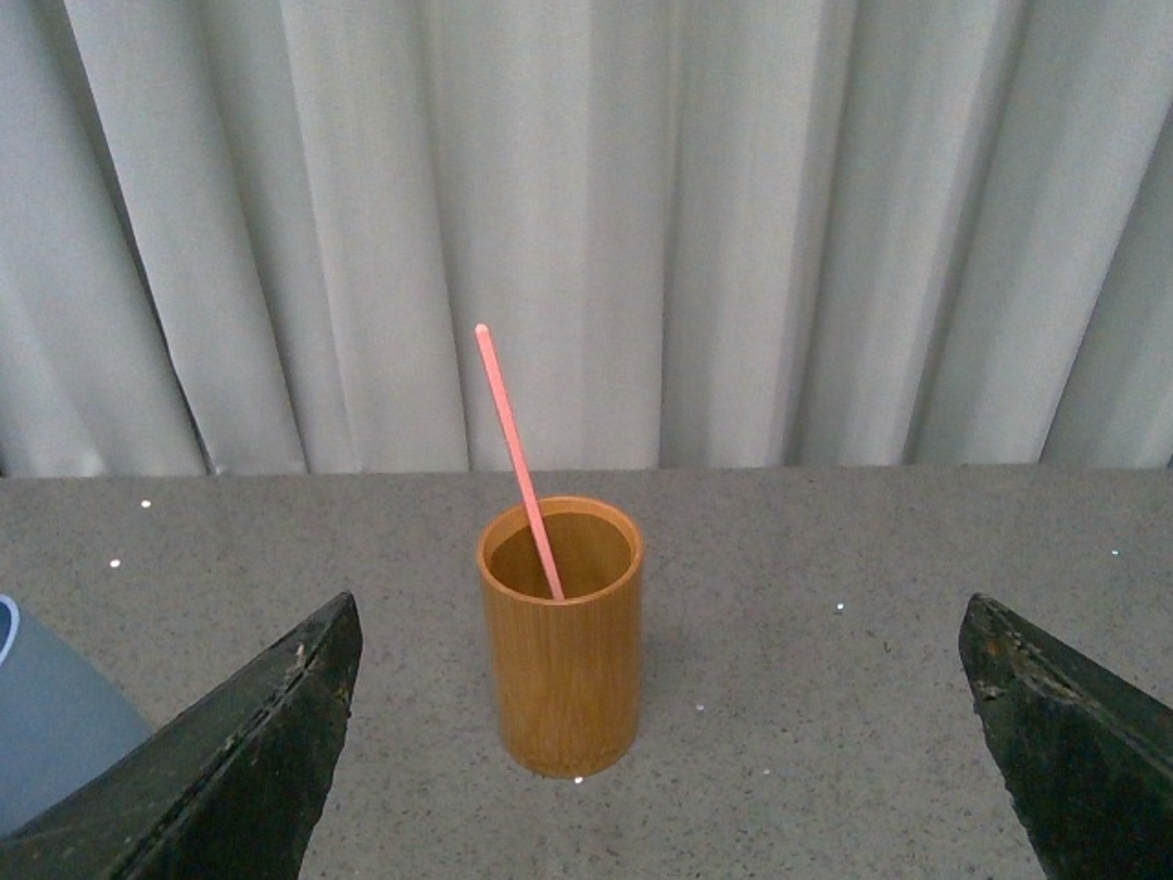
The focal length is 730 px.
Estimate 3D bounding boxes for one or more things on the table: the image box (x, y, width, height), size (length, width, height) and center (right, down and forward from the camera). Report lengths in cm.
brown cup: [477, 497, 166, 280]; [8.0, 7.7, 12.6]; [-1.1, 10.7, 38.3] cm

